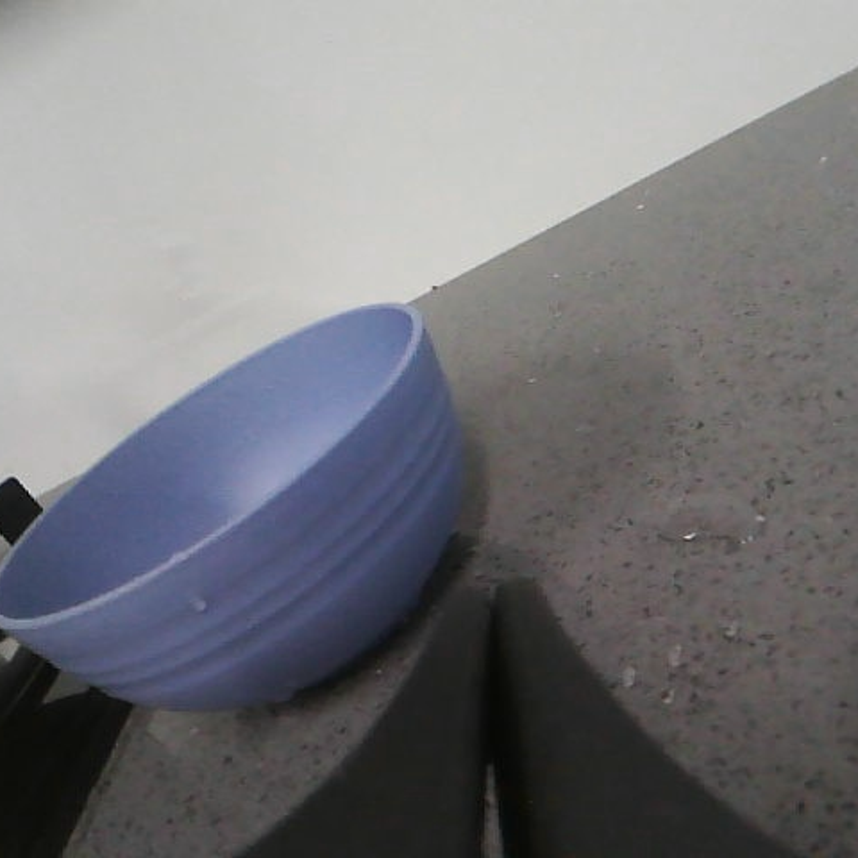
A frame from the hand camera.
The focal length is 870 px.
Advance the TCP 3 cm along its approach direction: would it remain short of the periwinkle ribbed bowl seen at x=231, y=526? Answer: Yes.
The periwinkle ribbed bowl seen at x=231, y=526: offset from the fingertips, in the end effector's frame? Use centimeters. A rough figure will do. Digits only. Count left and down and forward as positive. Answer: +6, +2, +8
